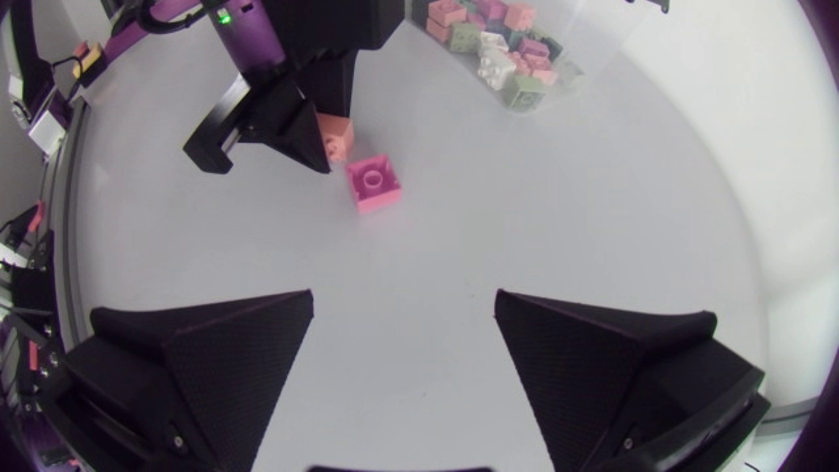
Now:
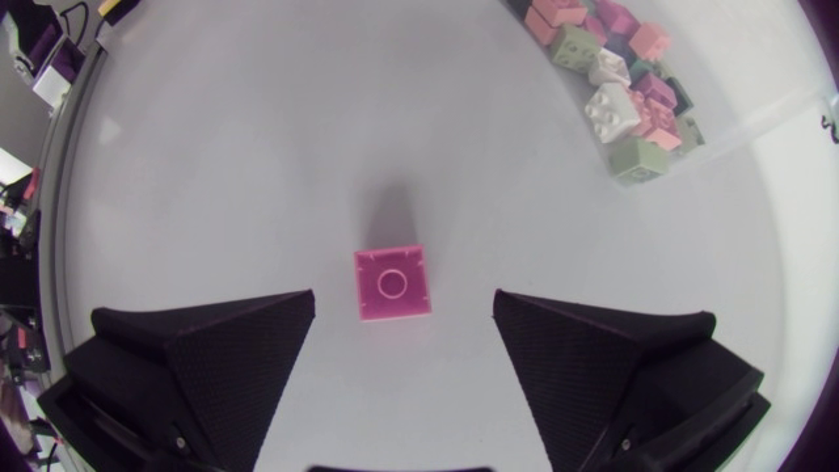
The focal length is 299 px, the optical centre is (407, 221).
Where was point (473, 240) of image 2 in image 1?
[419, 158]
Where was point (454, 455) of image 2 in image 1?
[455, 313]
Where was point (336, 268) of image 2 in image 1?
[332, 191]
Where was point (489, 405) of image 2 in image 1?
[467, 263]
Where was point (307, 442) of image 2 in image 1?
[333, 334]
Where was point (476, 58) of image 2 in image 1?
[397, 59]
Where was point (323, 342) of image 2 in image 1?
[332, 242]
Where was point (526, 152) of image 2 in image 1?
[441, 105]
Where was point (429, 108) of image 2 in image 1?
[372, 93]
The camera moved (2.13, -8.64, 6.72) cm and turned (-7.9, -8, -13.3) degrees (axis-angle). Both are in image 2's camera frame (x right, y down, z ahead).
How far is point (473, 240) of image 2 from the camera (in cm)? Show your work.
In image 1: (419, 158)
Lens distortion: small
Corrected for the turn = (419, 158) rotated by (7.9, 8, 13.3) degrees = (482, 122)
Shift in y = 122 - 240 = -118 px
Pixels from centre = 122 - 221 = -99 px
Depth = (focal length · move down - pixels from centre · move ahead) / shift = (299 · (-8.64) - (-99) · 6.72) / (-118) = (-2583.36 - (-665.28)) / (-118) = -1918.08 / (-118) = 16.3 cm
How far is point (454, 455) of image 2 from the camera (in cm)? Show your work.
In image 1: (455, 313)
Lens distortion: too large to triangulate
Depth by eye ≈ 12.7 cm
